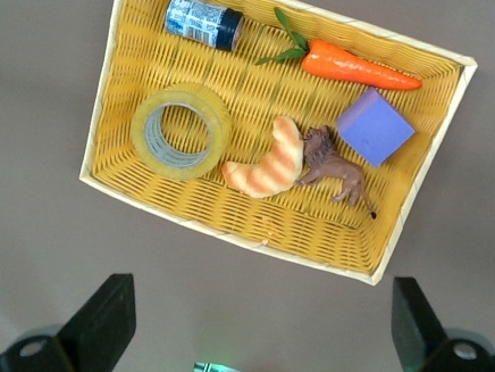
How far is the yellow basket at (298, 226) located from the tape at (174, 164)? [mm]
About 176 mm
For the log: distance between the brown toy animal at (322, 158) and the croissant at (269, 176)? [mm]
About 69 mm
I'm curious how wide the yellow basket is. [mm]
About 386 mm
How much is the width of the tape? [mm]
About 119 mm
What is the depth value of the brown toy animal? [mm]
About 539 mm
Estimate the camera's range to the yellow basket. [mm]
About 570 mm
